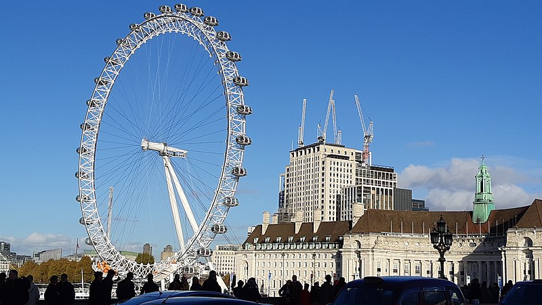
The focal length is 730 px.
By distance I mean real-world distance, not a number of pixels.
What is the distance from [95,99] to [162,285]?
66.5 feet

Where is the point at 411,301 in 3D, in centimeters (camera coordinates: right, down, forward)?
(303, 320, 1582)

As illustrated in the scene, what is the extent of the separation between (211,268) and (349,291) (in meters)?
53.8

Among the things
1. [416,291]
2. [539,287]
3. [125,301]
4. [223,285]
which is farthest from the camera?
[223,285]

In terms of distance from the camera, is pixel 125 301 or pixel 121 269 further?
pixel 121 269

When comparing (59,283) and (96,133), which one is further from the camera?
(96,133)

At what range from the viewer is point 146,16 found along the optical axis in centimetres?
6631

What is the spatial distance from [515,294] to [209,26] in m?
49.4

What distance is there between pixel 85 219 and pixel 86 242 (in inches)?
179

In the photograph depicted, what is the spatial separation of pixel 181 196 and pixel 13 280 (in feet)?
140

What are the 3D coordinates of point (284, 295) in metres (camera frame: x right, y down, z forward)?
(0.56, 5.79, 29.67)

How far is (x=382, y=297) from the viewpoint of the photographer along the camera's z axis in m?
15.7

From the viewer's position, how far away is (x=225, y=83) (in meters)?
65.5

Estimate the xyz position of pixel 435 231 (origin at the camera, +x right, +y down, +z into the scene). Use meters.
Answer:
(8.71, 4.17, 38.81)

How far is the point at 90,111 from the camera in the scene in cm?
6731

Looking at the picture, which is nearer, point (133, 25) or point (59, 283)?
point (59, 283)

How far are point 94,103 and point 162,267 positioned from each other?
1879 cm

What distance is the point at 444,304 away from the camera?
1662 cm

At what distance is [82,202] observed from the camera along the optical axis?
6738cm

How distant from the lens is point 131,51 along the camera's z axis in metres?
67.1

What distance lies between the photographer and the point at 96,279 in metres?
23.9

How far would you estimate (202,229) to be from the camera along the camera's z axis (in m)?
67.4

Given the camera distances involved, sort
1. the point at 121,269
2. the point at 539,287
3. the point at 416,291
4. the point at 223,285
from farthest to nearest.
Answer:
the point at 121,269
the point at 223,285
the point at 539,287
the point at 416,291
